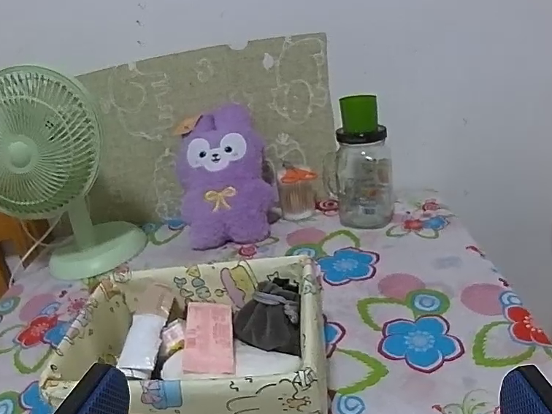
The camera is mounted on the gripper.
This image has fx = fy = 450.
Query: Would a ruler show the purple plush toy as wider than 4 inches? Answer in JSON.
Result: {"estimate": true}
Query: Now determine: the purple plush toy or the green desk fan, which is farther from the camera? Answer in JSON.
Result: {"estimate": "purple plush toy"}
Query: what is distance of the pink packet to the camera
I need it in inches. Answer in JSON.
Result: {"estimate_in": 12.9}
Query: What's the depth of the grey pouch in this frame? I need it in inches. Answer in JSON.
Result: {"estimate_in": 13.9}
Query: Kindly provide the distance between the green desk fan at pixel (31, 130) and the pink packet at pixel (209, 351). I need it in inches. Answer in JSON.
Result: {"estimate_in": 15.0}
